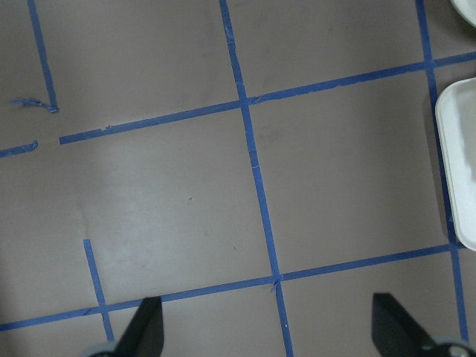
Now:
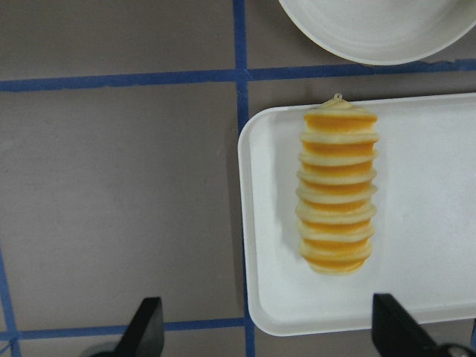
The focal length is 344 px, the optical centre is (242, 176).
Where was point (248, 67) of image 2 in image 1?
[433, 58]
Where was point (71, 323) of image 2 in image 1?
[319, 265]
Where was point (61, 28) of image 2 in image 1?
[308, 54]
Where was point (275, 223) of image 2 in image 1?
[465, 166]
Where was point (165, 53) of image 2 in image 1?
[376, 59]
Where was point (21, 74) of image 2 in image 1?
[283, 87]
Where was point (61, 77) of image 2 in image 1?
[309, 86]
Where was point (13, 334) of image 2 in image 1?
[277, 279]
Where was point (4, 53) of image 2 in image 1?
[271, 76]
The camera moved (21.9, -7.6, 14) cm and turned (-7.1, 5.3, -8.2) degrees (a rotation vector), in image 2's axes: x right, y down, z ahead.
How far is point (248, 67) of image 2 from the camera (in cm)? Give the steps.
In image 1: (433, 58)
Lens distortion: small
Without the rotation = (433, 58) rotated by (7.1, -5.3, 8.2) degrees = (418, 42)
Shift in x = 418 - 248 = 170 px
Pixels from centre = 418 - 242 = 176 px
Depth = (focal length * move right - pixels from centre * move ahead) / shift = (344 * 21.9 - 176 * 14) / 170 = (7533.6 - 2464) / 170 = 5069.6 / 170 = 29.8 cm
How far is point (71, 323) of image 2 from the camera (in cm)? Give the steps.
In image 1: (319, 265)
Lens distortion: small
Without the rotation = (319, 265) rotated by (7.1, -5.3, 8.2) degrees = (275, 227)
Shift in x = 275 - 71 = 204 px
Pixels from centre = 275 - 242 = 33 px
Depth = (focal length * move right - pixels from centre * move ahead) / shift = (344 * 21.9 - 33 * 14) / 204 = (7533.6 - 462) / 204 = 7071.6 / 204 = 34.7 cm
